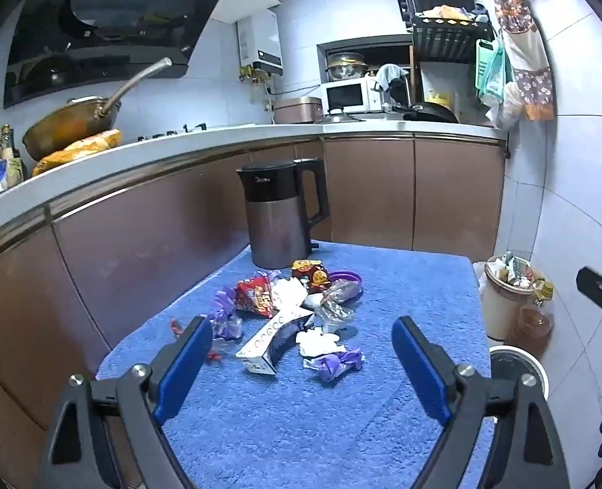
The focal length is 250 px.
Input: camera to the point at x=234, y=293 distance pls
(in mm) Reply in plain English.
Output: Depth: 396 millimeters.
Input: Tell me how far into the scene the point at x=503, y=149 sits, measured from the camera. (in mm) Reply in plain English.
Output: Roughly 798 millimeters from the viewpoint.
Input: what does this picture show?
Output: A robot gripper facing a pile of wrappers and tissues on a blue towel, with a dark kettle behind it in a tiled kitchen.
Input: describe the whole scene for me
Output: A two-fingered gripper with blue pads is over a surface covered by a blue towel, with a pile of crumpled wrappers, white tissues and a small box in the middle. A dark electric kettle stands just behind the pile. Behind that is a kitchen with brown cabinets, a pale countertop holding a wok and a white microwave, and a full trash bin off to the right.
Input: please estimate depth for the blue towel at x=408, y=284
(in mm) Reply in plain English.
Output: The depth is 468 millimeters.
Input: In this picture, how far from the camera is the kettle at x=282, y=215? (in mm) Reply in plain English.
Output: Around 559 millimeters.
